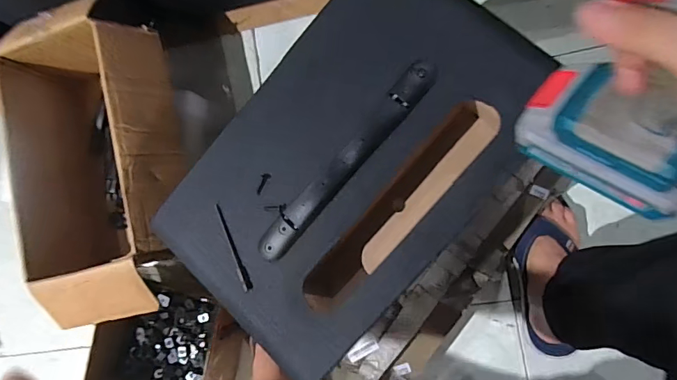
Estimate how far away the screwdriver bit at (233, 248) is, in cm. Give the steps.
Opposite edges: (214, 206), (249, 291)
Actual size ≈ 9.8 cm
Apparent size = √((249 - 214)² + (291 - 206)²) = 92 px
Focal length ≈ 440 px
Distance from the camera = focal length × actual size / apparent size = 440 × 9.8 / 92 = 46.9 cm
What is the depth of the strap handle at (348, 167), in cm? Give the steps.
Opposite edges: (429, 63), (260, 253)
Actual size ≈ 26.0 cm
Apparent size = √((429 - 260)² + (253 - 63)²) = 254 px
Distance from the camera = focal length × actual size / apparent size = 440 × 26.0 / 254 = 45.0 cm
